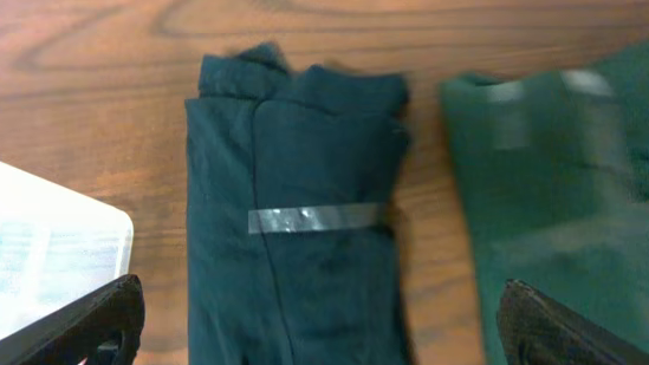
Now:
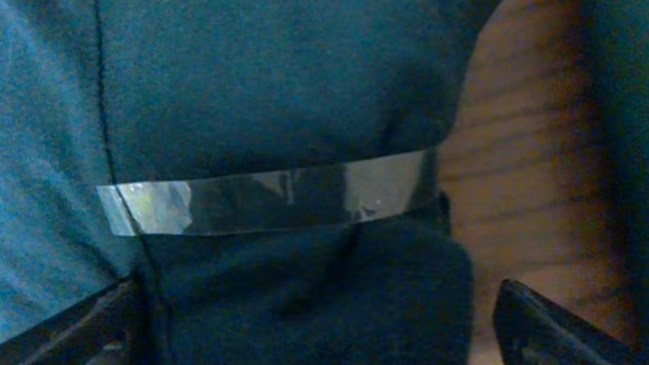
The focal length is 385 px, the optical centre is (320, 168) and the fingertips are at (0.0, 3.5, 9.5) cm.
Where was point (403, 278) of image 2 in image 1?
[368, 255]
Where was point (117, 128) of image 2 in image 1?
[259, 190]
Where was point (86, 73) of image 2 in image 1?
[249, 171]
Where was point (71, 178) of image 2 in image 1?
[238, 209]
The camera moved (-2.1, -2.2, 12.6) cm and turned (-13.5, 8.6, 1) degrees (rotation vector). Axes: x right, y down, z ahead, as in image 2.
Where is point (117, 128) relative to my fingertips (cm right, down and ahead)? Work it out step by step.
Same point in image 1: (259, 190)
Lens distortion: small
Corrected for the turn = (259, 190) rotated by (13.5, -8.6, -1) degrees = (196, 99)
Shift in x = 196 - 117 = 79 px
Pixels from centre = 196 - 320 = -124 px
Depth = (focal length · move right - pixels from centre · move ahead) / shift = (385 · (-2.1) - (-124) · 12.6) / 79 = (-808.5 - (-1562.4)) / 79 = 753.9 / 79 = 9.5 cm
Right of the camera = (x - centre x) · depth / focal length = (117 - 320) · 9.5 / 385 = -5.0 cm
Down from the camera = (y - centre y) · depth / focal length = (128 - 168) · 9.5 / 385 = -1.0 cm
From the fingertips = (right, down, depth) - fingertips = (-5.0, -1.0, 9.5) - (0.0, 3.5, 9.5) = (-5.0, -4.5, 0.0) cm
Would the fingertips close on that exact spot? no
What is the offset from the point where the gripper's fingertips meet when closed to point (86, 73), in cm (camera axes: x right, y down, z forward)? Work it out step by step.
Same point in image 1: (249, 171)
Lens distortion: small
Corrected for the turn = (249, 171) rotated by (13.5, -8.6, -1) degrees = (183, 79)
Shift in x = 183 - 86 = 97 px
Pixels from centre = 183 - 320 = -137 px
Depth = (focal length · move right - pixels from centre · move ahead) / shift = (385 · (-2.1) - (-137) · 12.6) / 97 = (-808.5 - (-1726.2)) / 97 = 917.7 / 97 = 9.5 cm
Right of the camera = (x - centre x) · depth / focal length = (86 - 320) · 9.5 / 385 = -5.8 cm
Down from the camera = (y - centre y) · depth / focal length = (73 - 168) · 9.5 / 385 = -2.3 cm
From the fingertips = (right, down, depth) - fingertips = (-5.8, -2.3, 9.5) - (0.0, 3.5, 9.5) = (-5.8, -5.8, 0.0) cm
Would the fingertips close on that exact spot? no
